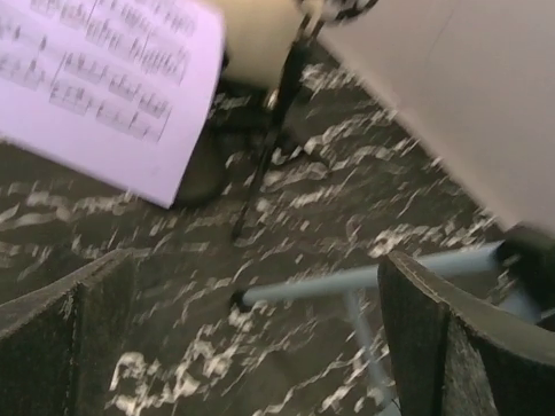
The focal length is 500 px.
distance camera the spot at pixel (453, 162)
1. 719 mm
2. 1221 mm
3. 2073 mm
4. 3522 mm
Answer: 1
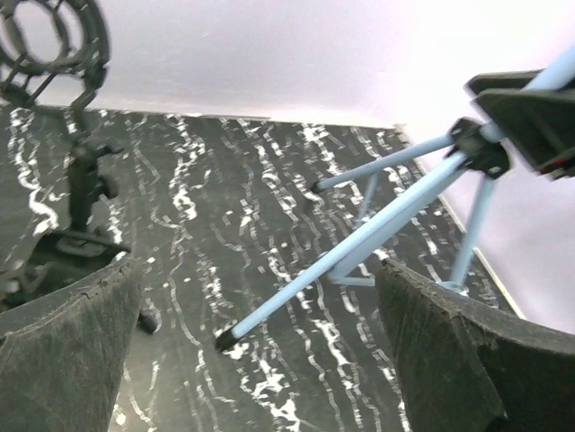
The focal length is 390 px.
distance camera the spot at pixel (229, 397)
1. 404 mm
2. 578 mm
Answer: 1
